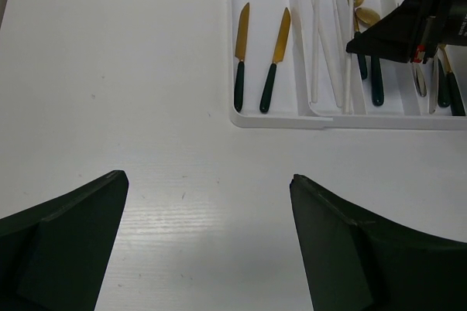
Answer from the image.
Say whether the arm needs to shift left or right to align with the knife at (x=278, y=56).
My answer: right.
Compute the distance along the gripper's forward axis from the finger tips to the knife at (x=278, y=56). Answer in mm.
Approximately 317 millimetres.
